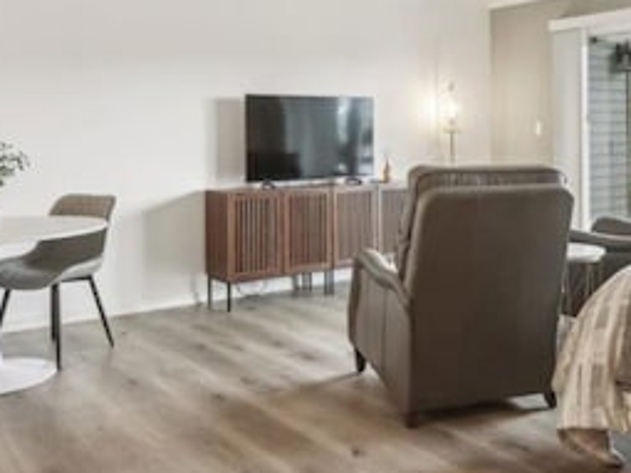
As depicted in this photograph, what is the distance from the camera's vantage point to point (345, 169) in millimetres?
5841

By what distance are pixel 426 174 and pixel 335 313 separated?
234cm

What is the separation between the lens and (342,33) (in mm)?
6010

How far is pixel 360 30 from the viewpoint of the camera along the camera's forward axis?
20.0ft

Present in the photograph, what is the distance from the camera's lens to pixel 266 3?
5.62 meters

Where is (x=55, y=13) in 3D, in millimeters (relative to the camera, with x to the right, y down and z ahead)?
(-1556, -1367, 4901)

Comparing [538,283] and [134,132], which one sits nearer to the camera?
[538,283]

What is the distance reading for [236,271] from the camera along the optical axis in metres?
5.24

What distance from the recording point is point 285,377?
12.7ft

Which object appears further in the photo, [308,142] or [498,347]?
[308,142]

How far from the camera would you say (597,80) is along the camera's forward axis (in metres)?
6.00

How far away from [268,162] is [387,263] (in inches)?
88.3

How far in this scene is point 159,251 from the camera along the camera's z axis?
5.42 meters

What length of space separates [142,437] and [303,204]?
2.48 m

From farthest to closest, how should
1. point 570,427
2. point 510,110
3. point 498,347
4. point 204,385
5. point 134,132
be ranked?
1. point 510,110
2. point 134,132
3. point 204,385
4. point 498,347
5. point 570,427

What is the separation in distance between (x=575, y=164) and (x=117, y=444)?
4265mm

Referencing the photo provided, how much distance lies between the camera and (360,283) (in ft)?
12.1

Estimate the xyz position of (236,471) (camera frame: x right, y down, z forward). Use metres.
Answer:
(-0.25, 0.79, 2.85)

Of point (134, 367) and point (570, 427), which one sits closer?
point (570, 427)

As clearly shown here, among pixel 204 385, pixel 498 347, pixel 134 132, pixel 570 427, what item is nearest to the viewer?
pixel 570 427

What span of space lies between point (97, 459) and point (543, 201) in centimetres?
187

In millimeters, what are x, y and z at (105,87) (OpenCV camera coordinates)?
(-1306, -955, 5114)

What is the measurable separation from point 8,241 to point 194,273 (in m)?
2.02
